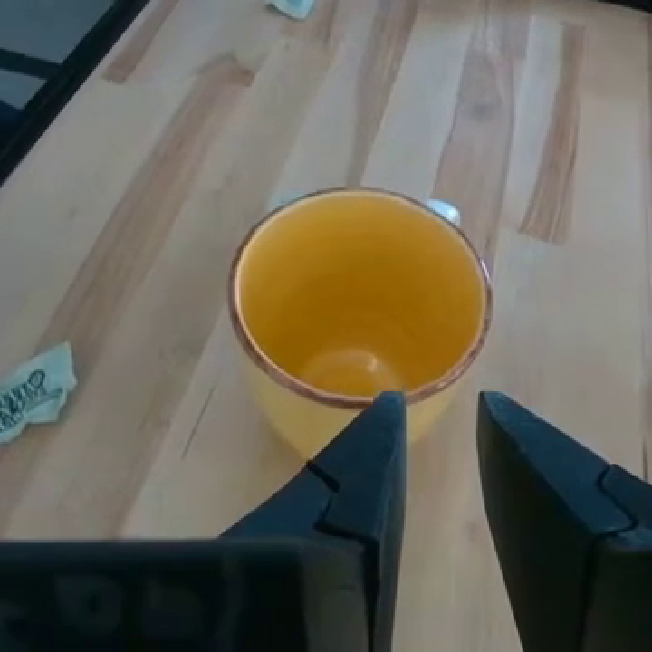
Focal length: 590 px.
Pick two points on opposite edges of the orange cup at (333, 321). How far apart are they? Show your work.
True size ≈ 8.3 cm
Edge pixels: (237, 338), (489, 294)
Size in the image = √((489 − 237)² + (338 − 294)²) = 256 px
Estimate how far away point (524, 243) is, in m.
0.35
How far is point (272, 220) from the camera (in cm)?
20.2
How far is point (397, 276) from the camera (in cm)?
23.6
